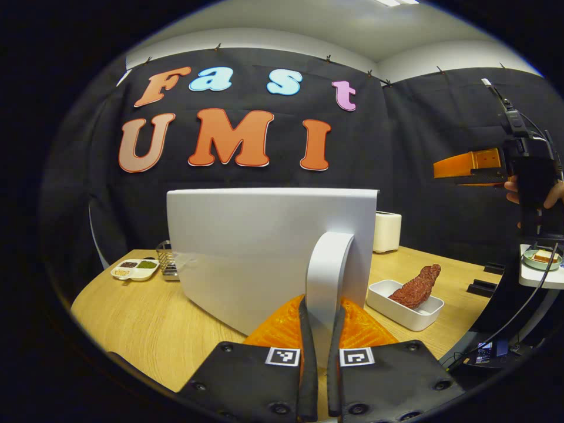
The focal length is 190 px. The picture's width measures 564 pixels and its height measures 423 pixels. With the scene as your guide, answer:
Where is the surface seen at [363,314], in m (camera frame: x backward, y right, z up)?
(-0.096, 0.049, -0.076)

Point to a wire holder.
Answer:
(164, 259)

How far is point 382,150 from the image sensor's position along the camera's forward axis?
1.056 meters

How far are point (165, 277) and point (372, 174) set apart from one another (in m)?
1.198

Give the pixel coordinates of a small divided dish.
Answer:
(134, 268)

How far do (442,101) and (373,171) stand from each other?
35.43 inches

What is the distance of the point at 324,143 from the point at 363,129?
32.9 cm

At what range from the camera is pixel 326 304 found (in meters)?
0.106

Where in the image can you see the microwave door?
(258, 246)

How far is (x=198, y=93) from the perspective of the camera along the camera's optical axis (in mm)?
717

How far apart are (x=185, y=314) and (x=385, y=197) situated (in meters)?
1.258

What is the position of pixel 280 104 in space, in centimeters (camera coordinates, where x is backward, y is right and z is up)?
(-85.2, -3.5, 63.9)

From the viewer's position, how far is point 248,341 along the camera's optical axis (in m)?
0.078

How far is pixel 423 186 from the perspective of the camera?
0.811 m

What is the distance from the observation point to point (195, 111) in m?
0.728

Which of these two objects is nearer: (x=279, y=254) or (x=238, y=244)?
(x=279, y=254)

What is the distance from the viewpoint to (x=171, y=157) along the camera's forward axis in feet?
2.406

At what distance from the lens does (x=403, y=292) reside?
0.875ft

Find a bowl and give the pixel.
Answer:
(541,259)

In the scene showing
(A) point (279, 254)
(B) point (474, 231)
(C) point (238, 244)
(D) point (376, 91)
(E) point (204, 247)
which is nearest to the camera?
(A) point (279, 254)

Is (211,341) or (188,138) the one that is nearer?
(211,341)
